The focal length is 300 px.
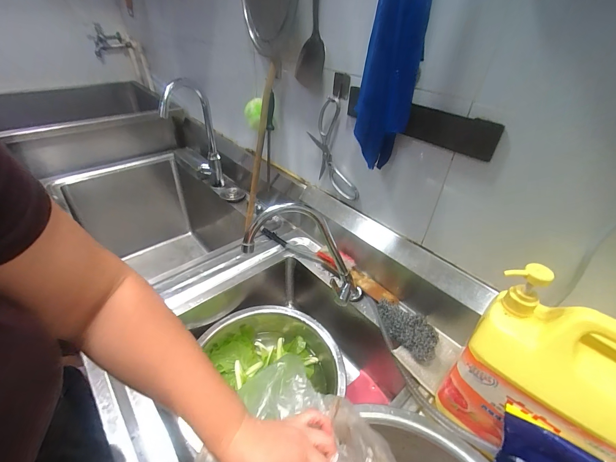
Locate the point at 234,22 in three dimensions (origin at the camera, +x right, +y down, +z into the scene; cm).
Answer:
(-23.1, -65.7, 93.3)

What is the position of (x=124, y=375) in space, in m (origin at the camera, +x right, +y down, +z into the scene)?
(-0.187, 0.147, 0.302)

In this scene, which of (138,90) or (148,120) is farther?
(138,90)

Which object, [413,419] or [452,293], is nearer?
[413,419]

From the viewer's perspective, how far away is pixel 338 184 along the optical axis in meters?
0.718

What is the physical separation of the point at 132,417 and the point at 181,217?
40.74 inches

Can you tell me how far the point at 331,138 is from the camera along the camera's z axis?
26.43 inches

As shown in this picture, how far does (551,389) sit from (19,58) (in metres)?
2.156

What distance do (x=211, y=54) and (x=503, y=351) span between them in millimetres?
1326

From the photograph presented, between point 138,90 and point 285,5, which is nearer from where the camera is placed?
point 285,5

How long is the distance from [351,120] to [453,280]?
0.378 m

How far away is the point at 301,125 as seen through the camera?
28.30 inches

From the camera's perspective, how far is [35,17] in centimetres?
133.8

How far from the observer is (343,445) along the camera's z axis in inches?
13.61

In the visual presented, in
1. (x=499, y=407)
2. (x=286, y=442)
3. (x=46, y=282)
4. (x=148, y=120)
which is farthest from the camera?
(x=148, y=120)

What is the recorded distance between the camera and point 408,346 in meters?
0.550

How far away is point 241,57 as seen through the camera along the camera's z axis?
0.916m

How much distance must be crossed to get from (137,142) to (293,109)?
0.864m

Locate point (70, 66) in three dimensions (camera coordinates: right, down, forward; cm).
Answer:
(-116.2, -80.4, 145.3)

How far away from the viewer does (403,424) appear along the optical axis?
1.276 ft

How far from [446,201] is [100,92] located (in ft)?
5.717

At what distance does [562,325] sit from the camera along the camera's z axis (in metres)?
0.335

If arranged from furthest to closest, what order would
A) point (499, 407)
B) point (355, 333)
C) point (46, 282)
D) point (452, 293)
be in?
point (355, 333) > point (452, 293) > point (499, 407) > point (46, 282)
